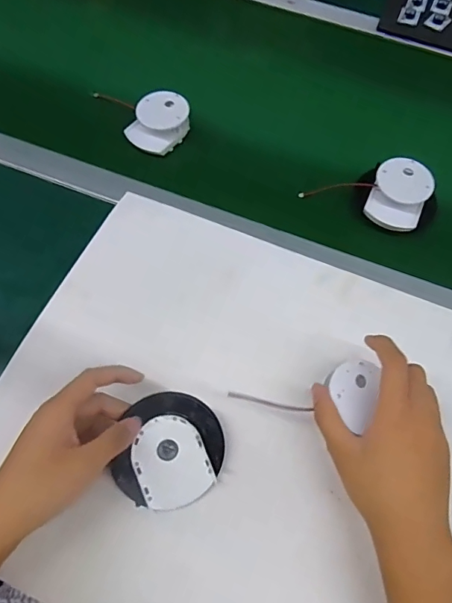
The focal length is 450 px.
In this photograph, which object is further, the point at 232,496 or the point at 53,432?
the point at 232,496

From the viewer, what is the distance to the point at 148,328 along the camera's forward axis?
0.510 m

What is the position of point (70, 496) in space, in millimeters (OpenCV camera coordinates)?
(-114, 144, 355)

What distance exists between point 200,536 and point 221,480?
4.5 cm

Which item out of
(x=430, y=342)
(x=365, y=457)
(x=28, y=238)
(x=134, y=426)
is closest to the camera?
(x=365, y=457)

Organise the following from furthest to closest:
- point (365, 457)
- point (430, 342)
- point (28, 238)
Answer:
point (28, 238) > point (430, 342) > point (365, 457)

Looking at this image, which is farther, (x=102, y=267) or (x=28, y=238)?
(x=28, y=238)

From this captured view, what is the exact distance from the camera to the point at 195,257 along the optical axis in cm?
51.7

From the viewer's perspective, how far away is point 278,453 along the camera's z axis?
415mm

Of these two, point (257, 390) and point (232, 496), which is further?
point (257, 390)

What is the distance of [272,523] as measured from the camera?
1.307 ft

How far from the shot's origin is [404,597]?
0.314 metres

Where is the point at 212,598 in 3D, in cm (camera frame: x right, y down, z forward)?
(-0.9, 23.9, 38.0)

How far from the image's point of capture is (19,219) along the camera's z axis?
697mm

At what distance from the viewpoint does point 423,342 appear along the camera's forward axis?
478mm

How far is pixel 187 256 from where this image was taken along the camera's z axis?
0.516 meters

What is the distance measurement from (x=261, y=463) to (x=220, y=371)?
0.131 metres

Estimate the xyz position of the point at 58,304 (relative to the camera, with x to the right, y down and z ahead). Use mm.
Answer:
(-171, 2, 484)

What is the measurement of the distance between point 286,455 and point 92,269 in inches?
10.87

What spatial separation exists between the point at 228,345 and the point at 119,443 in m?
0.178

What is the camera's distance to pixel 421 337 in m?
0.480

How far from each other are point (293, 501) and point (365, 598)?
88mm

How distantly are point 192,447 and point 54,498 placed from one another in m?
0.112
